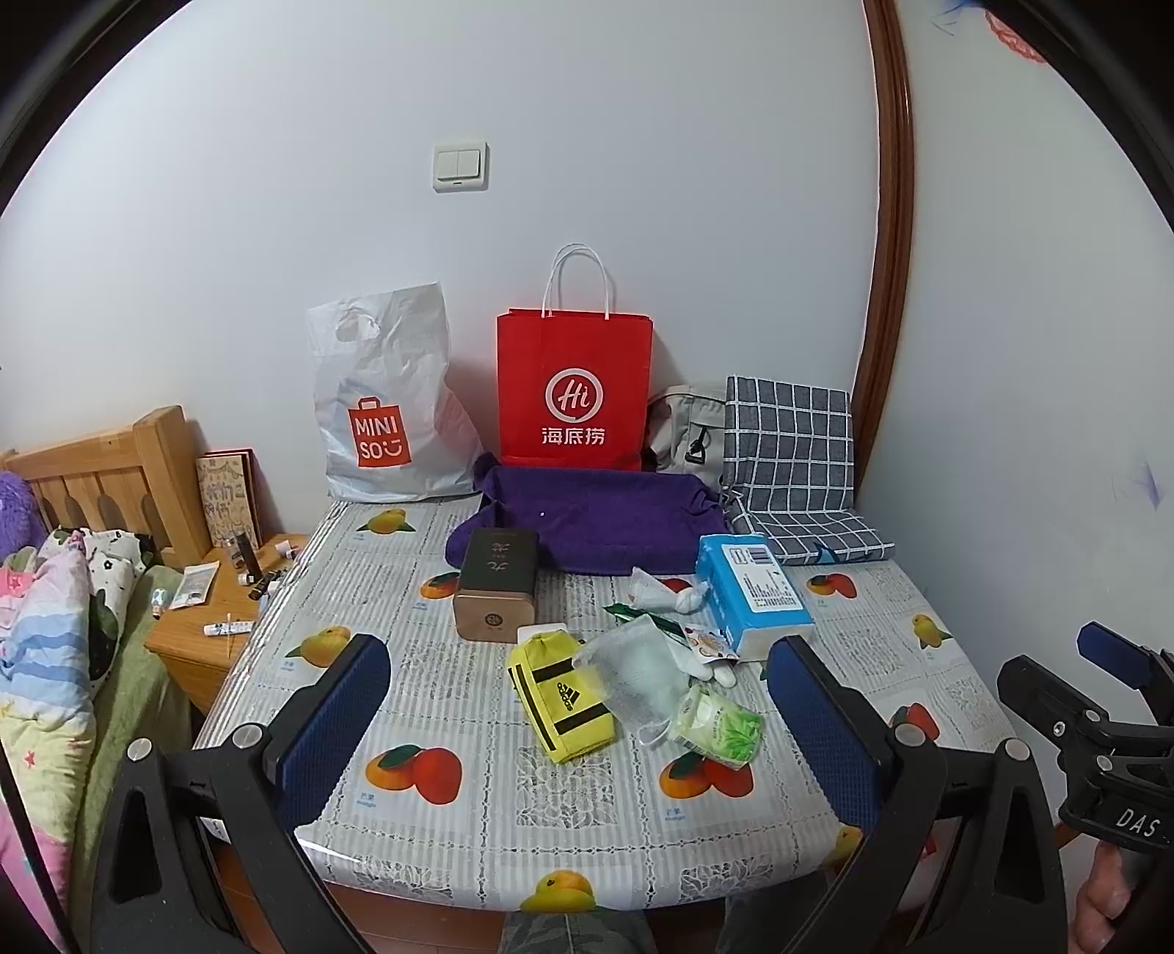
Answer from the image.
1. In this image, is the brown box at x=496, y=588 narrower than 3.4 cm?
no
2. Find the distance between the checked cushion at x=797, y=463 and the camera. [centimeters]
around 67.4 cm
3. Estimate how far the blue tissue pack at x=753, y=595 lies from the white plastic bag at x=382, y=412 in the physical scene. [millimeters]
around 510 mm
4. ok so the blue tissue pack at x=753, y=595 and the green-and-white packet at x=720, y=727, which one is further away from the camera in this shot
the blue tissue pack
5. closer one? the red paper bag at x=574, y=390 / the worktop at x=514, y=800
the worktop
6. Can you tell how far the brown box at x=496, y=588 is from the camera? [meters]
around 0.429 m
